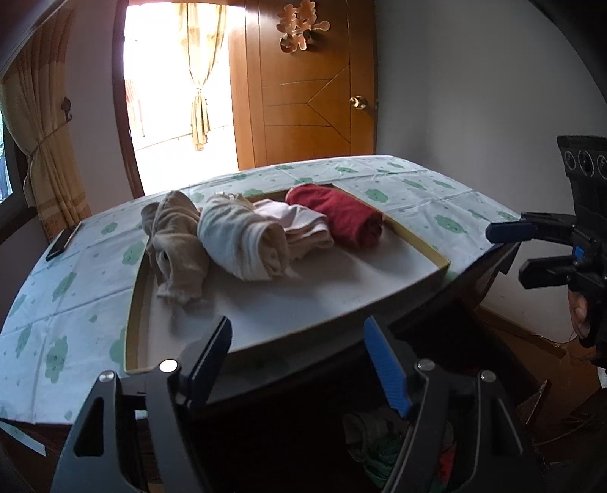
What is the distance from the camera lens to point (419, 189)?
0.394 m

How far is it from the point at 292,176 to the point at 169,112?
1.807m

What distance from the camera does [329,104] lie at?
751 mm

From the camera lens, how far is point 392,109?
2.217 feet

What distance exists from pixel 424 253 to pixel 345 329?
0.417 feet

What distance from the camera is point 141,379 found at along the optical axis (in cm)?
5.8

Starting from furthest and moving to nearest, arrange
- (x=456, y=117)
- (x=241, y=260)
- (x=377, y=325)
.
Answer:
1. (x=456, y=117)
2. (x=241, y=260)
3. (x=377, y=325)

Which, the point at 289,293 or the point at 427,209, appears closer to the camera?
the point at 289,293

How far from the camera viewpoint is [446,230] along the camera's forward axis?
0.264 meters

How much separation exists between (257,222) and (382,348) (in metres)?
0.125

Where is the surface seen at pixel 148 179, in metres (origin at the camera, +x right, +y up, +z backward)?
(-1.252, 0.668, -1.576)

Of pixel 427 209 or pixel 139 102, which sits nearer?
pixel 427 209

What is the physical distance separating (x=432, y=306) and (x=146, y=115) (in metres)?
2.157

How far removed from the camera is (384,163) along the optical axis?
553mm

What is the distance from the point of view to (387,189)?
15.00 inches

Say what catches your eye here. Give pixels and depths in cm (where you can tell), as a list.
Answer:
- shallow tray (342, 281): 19.2 cm
- tabletop (76, 273)
- dark phone (63, 242)

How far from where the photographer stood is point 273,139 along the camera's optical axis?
3.298ft

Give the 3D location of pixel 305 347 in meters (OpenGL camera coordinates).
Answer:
(0.005, -0.055, -0.139)
